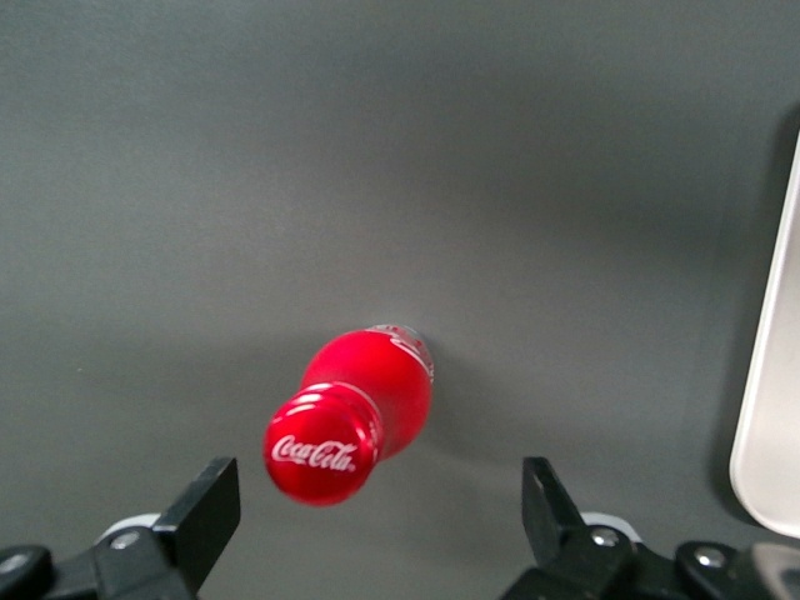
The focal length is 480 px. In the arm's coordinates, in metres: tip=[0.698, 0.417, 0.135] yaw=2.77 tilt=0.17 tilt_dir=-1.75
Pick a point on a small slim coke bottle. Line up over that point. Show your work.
Small slim coke bottle: at (359, 406)
Going straight down, the gripper lands at: (375, 466)
Gap right in the picture ≈ -0.001 m
Gap up in the picture ≈ 0.024 m
Picture right, in the arm's axes = (cos(yaw), sin(yaw)) = (cos(2.77), sin(2.77)) = (-0.932, 0.363)
Picture up, in the arm's axes = (-sin(yaw), cos(yaw)) = (-0.363, -0.932)
Move = gap right * picture right + gap up * picture up = -0.001 * (-0.932, 0.363) + 0.024 * (-0.363, -0.932) = (-0.008, -0.023) m
New position = tip + move = (0.698, 0.417) + (-0.008, -0.023) = (0.690, 0.394) m
Distance to move = sqrt((-0.008)^2 + (-0.023)^2) = 0.024 m
Lined up already (within 0.02 m)? 0.024 >= 0.02, so no
